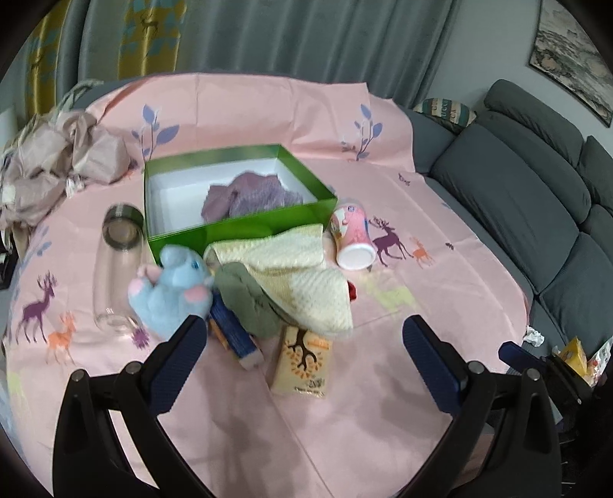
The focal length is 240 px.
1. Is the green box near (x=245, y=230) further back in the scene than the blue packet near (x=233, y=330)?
yes
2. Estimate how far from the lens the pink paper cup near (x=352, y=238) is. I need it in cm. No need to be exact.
Roughly 33cm from the viewpoint.
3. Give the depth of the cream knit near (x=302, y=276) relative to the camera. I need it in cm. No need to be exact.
About 26cm.
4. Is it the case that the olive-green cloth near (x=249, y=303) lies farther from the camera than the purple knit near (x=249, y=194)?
no
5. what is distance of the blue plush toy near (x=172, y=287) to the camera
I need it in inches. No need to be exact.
8in.
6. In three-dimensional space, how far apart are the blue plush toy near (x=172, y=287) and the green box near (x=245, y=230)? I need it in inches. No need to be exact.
5in or so.
